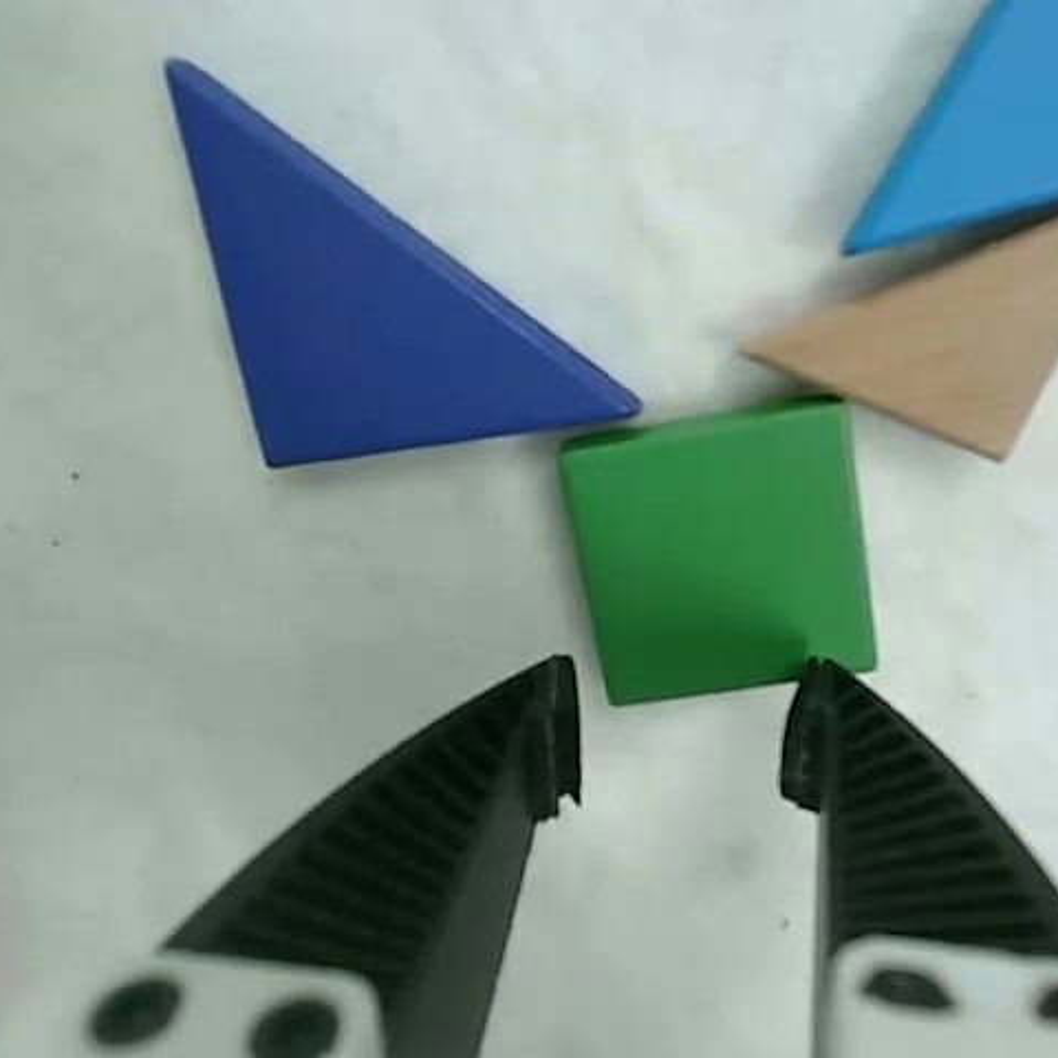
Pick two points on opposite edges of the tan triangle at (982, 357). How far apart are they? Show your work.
Physical size ≈ 2.1 cm
Endpoints: (945, 266), (1015, 438)
Size in the image = √((1015 − 945)² + (438 − 266)²) = 186 px
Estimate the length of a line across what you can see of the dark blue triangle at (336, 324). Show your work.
Physical size ≈ 3.1 cm
Endpoints: (258, 430), (410, 227)
Size in the image = √((410 − 258)² + (430 − 227)²) = 254 px
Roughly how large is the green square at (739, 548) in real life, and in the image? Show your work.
Physical size ≈ 3.4 cm
Endpoints: (583, 572), (860, 531)
Size in the image = √((860 − 583)² + (572 − 531)²) = 280 px
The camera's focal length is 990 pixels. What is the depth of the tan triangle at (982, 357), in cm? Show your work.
Depth = focal length × physical size / size in the image = 990 × 2.1 / 186 = 11.2 cm
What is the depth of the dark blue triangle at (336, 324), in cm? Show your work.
Depth = focal length × physical size / size in the image = 990 × 3.1 / 254 = 12.1 cm
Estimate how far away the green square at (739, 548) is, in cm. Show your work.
Depth = focal length × physical size / size in the image = 990 × 3.4 / 280 = 12.0 cm
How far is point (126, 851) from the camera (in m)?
0.154
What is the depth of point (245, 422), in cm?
13.1
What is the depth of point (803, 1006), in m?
0.153
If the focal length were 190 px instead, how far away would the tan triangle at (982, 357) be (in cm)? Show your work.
Depth = focal length × physical size / size in the image = 190 × 2.1 / 186 = 2.1 cm
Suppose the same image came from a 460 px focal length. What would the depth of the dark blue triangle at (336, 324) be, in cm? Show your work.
Depth = focal length × physical size / size in the image = 460 × 3.1 / 254 = 5.6 cm
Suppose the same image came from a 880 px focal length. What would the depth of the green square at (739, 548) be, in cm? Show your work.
Depth = focal length × physical size / size in the image = 880 × 3.4 / 280 = 10.7 cm
